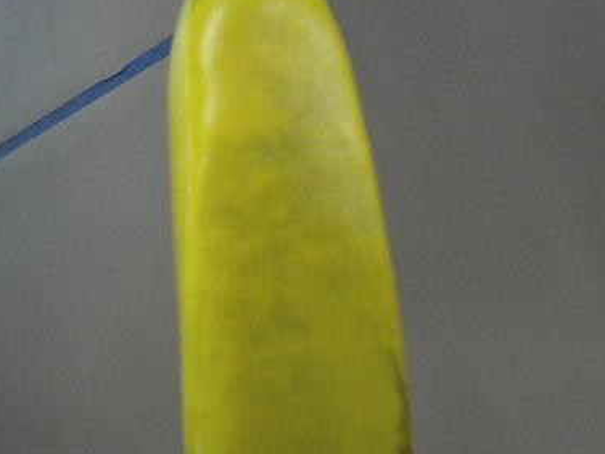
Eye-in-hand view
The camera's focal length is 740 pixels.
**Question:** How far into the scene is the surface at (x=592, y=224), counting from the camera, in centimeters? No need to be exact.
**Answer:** 32

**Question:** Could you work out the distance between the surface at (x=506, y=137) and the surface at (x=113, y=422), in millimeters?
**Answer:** 295

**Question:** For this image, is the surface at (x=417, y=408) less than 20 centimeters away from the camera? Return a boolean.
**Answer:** False

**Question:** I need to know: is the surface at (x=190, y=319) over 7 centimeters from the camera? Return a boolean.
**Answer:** True

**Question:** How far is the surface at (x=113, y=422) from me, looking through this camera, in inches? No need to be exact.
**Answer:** 18

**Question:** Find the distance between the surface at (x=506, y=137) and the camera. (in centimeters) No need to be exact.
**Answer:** 34

